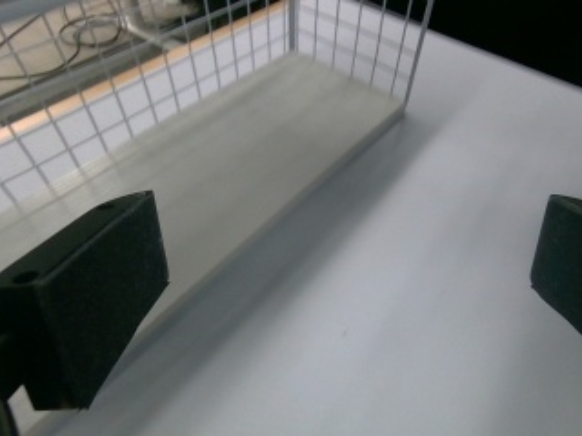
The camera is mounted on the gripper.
**Question:** Who's closer to the camera, the spot at pixel (275, 178) or the spot at pixel (240, 51)?
**Answer:** the spot at pixel (275, 178)

**Question:** Give me the depth of the spot at pixel (521, 247). Measure in mm.
**Answer:** 295 mm

**Question:** What's the distance between the spot at pixel (521, 247) and the spot at pixel (359, 257) in mm?
**Answer:** 129 mm

**Question:** What is the distance between the camera and the spot at pixel (359, 257) in mm?
**Answer:** 291 mm

**Question:** Length of the straight line joining the spot at pixel (306, 311) and the spot at pixel (275, 178) in mm?
**Answer:** 112 mm

**Question:** What distance separates the spot at pixel (168, 182) from the camera in mm?
**Answer:** 317 mm

